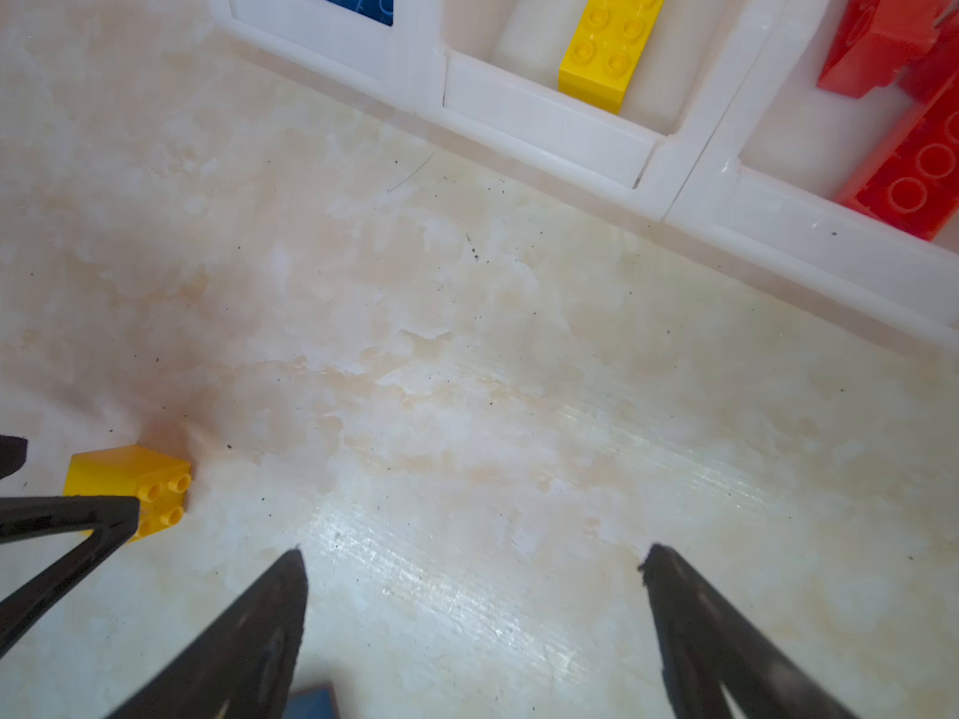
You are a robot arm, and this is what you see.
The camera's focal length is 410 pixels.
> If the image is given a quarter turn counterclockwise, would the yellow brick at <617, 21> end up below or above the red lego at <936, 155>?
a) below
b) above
a)
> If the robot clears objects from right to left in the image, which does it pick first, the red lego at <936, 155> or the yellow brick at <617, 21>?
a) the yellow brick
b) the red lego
b)
